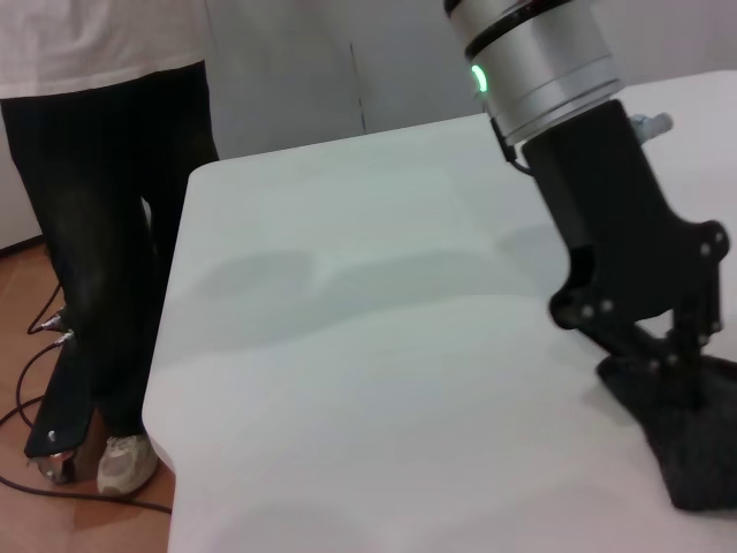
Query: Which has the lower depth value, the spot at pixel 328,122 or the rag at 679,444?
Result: rag at 679,444
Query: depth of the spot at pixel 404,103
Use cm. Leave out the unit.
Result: 205.4
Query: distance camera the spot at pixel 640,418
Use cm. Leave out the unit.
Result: 32.5
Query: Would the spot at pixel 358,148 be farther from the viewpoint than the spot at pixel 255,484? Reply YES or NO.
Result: YES
